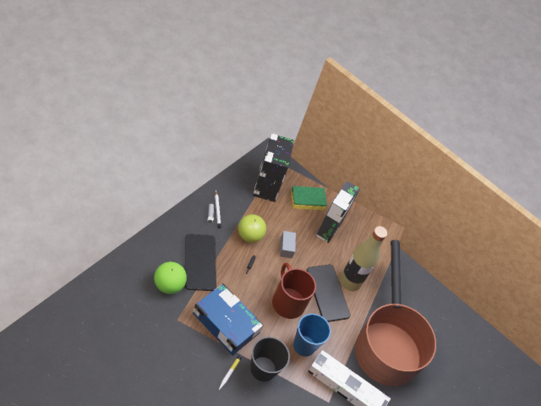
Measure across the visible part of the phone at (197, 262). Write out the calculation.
True size ≈ 7.2 cm
Edges: (185, 262), (215, 262)
Size in the image = 215 - 185 = 30 px
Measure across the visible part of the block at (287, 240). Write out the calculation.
True size ≈ 6.7 cm
Edges: (286, 257), (289, 231)
Size in the image = sqrt((289 - 286)^2 + (257 - 231)^2) = 26 px
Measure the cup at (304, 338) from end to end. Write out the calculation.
True size ≈ 9.9 cm
Edges: (294, 349), (324, 319)
Size in the image = sqrt((324 - 294)^2 + (349 - 319)^2) = 42 px
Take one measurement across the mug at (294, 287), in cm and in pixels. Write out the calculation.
True size ≈ 12.4 cm
Edges: (282, 316), (302, 269)
Size in the image = sqrt((302 - 282)^2 + (316 - 269)^2) = 51 px
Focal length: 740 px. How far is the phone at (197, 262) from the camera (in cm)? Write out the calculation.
Distance from the camera = focal length * true size / size in the image = 740 * 7.2 / 30 = 177.6 cm
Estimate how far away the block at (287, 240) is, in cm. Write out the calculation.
Distance from the camera = focal length * true size / size in the image = 740 * 6.7 / 26 = 190.7 cm
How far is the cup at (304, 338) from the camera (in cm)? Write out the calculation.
Distance from the camera = focal length * true size / size in the image = 740 * 9.9 / 42 = 174.4 cm
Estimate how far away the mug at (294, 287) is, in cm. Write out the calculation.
Distance from the camera = focal length * true size / size in the image = 740 * 12.4 / 51 = 179.9 cm
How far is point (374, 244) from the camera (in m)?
1.73
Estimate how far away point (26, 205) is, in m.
2.88
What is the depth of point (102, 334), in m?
1.66
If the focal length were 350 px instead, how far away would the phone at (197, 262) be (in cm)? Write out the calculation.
Distance from the camera = focal length * true size / size in the image = 350 * 7.2 / 30 = 84.0 cm
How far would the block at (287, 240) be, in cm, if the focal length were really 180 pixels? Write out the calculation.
Distance from the camera = focal length * true size / size in the image = 180 * 6.7 / 26 = 46.4 cm
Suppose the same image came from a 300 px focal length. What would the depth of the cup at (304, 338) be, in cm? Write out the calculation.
Distance from the camera = focal length * true size / size in the image = 300 * 9.9 / 42 = 70.7 cm
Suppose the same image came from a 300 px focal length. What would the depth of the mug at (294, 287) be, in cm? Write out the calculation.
Distance from the camera = focal length * true size / size in the image = 300 * 12.4 / 51 = 72.9 cm
